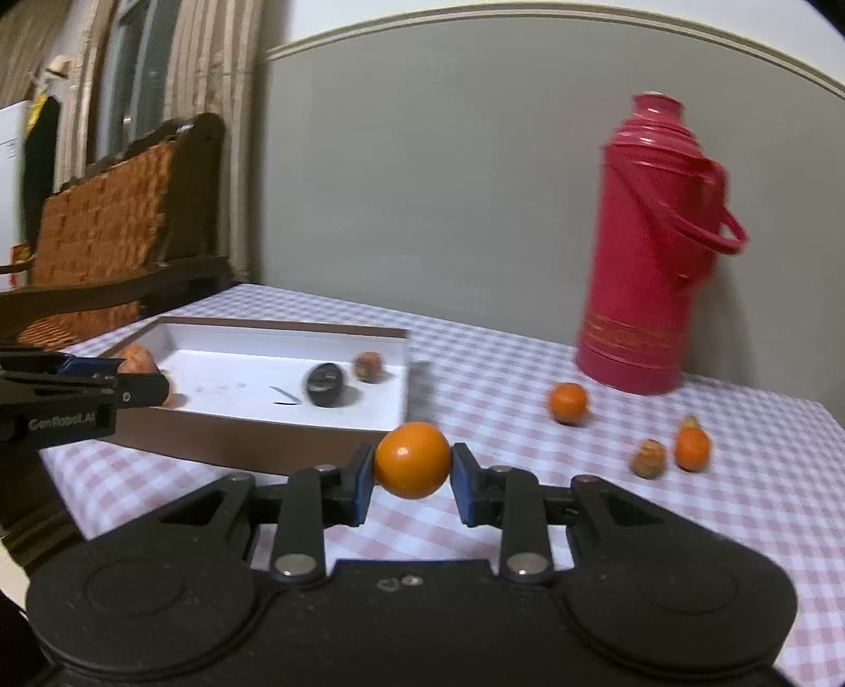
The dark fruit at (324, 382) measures 3.6 cm across.
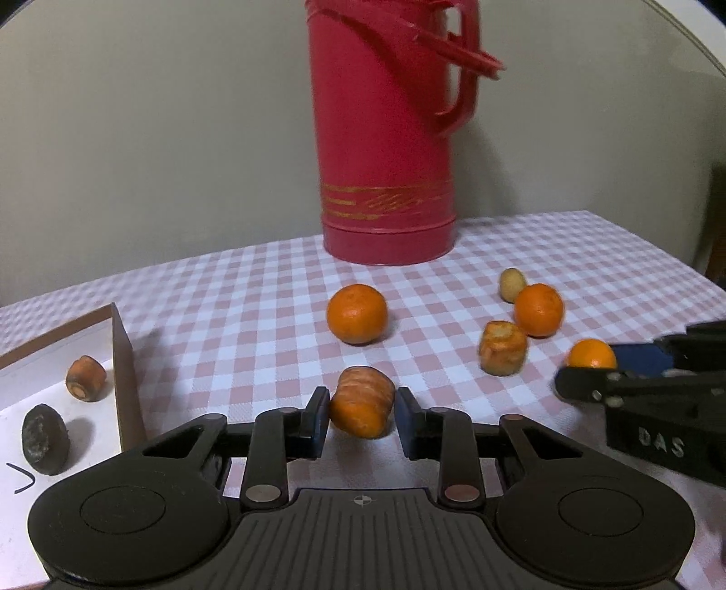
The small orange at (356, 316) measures 4.0 cm across.
